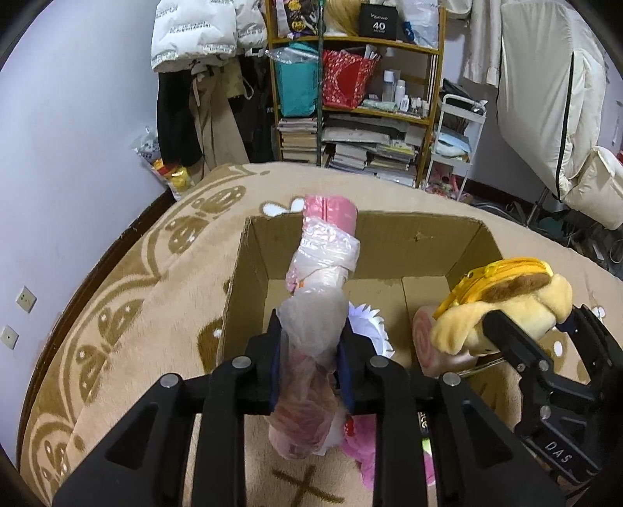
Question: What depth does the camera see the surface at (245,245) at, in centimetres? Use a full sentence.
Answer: The surface at (245,245) has a depth from the camera of 19.7 centimetres.

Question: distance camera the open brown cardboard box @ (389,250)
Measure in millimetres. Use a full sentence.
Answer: In this image, the depth of the open brown cardboard box @ (389,250) is roughly 248 millimetres.

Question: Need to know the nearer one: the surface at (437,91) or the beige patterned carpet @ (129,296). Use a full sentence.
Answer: Between the surface at (437,91) and the beige patterned carpet @ (129,296), the one closer to the camera is the beige patterned carpet @ (129,296).

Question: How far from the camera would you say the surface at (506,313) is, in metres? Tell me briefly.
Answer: The surface at (506,313) sits 0.103 metres from the camera.

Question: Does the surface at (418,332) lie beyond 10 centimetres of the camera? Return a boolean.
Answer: true

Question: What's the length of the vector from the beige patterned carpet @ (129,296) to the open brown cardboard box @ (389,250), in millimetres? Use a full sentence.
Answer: From the beige patterned carpet @ (129,296) to the open brown cardboard box @ (389,250) it is 378 millimetres.

